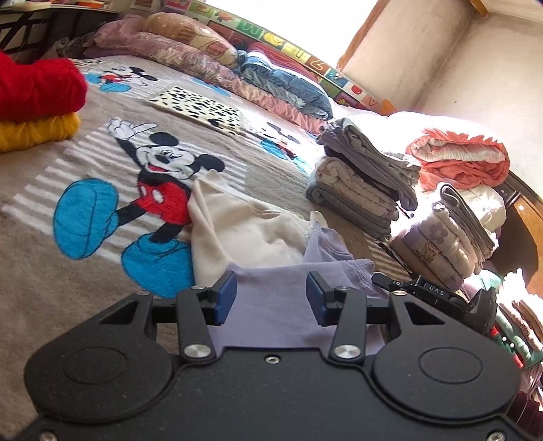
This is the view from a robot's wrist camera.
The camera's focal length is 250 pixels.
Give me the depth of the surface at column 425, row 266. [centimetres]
54.4

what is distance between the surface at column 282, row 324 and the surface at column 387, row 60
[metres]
1.969

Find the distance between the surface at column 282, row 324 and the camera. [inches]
8.8

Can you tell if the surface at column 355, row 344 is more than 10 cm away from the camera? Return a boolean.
false

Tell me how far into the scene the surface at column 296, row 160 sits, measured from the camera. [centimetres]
73.3

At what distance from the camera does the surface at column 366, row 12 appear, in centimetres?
124.1

